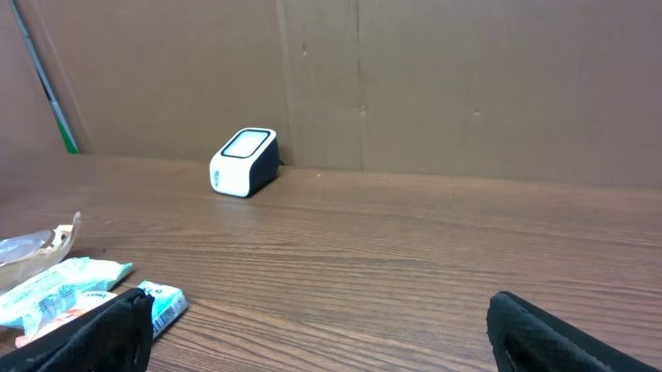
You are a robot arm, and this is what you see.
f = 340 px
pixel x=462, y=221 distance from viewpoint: 46.3 cm
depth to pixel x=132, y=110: 83.1 cm
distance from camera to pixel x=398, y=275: 37.6 cm
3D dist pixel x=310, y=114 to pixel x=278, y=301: 38.9 cm
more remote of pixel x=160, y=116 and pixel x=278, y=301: pixel x=160, y=116
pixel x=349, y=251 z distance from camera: 42.3 cm
